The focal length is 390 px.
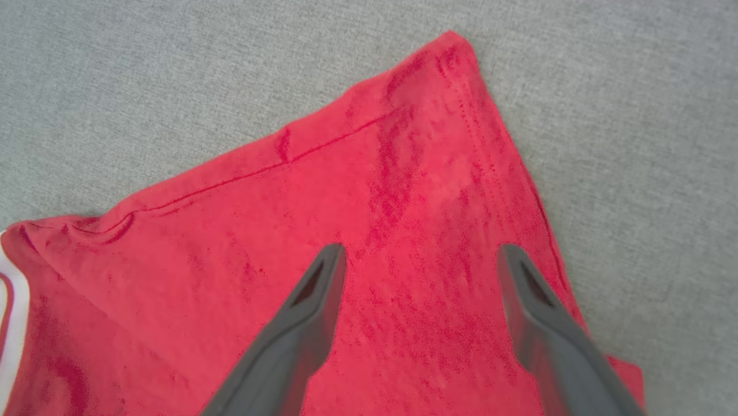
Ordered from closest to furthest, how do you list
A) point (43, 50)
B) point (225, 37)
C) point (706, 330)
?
point (706, 330) < point (225, 37) < point (43, 50)

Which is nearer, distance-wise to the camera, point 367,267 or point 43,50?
point 367,267

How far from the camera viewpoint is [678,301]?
0.147m

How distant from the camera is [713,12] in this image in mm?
154

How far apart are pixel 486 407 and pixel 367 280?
80 mm

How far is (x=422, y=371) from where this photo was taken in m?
0.174

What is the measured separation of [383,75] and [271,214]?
0.284ft

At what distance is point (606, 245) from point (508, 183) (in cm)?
5.1

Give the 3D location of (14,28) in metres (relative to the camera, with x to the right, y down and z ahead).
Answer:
(-0.223, -0.112, 0.265)

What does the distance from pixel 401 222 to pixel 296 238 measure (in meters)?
0.054

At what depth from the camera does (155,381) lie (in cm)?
22.0

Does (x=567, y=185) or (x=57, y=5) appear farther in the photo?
(x=57, y=5)

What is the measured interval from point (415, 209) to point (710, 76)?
143 millimetres

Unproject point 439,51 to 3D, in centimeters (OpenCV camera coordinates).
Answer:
(3.2, -7.1, 17.8)

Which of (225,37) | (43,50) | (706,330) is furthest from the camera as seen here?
(43,50)

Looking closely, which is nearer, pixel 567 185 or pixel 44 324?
pixel 567 185

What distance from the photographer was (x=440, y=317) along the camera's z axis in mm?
173

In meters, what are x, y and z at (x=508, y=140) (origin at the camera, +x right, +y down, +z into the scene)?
(0.062, -0.030, 0.169)

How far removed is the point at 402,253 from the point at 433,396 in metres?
0.068

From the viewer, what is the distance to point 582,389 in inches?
2.41

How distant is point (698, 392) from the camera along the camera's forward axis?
0.469ft

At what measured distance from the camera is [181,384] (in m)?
0.214

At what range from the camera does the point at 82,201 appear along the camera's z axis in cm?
24.0
